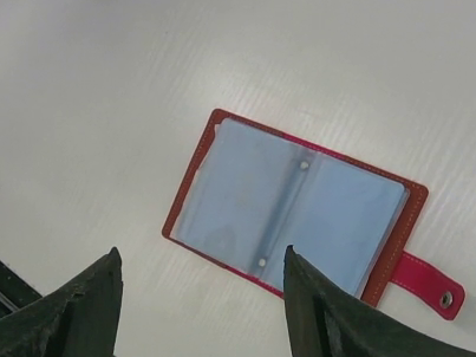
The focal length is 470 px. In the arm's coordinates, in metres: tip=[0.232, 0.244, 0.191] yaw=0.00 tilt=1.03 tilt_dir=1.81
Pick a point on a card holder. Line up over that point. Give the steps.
Card holder: at (262, 190)
Where the gripper would land: (308, 261)
Error right in the image: about -0.028 m
Error up in the image: about 0.049 m
Image right, in the arm's axes = (cos(yaw), sin(yaw)) = (cos(0.00), sin(0.00)) = (1.000, 0.000)
Image up, in the arm's axes = (-sin(yaw), cos(yaw)) = (0.000, 1.000)
Move = error right * image right + error up * image up = -0.028 * (1.000, 0.000) + 0.049 * (0.000, 1.000) = (-0.028, 0.049) m
Target = tip + move = (0.232, 0.244) + (-0.028, 0.049) = (0.204, 0.293) m
Length of the move = sqrt((-0.028)^2 + 0.049^2) = 0.056 m
Lined up before moving (within 0.02 m)? 0.056 >= 0.02, so no
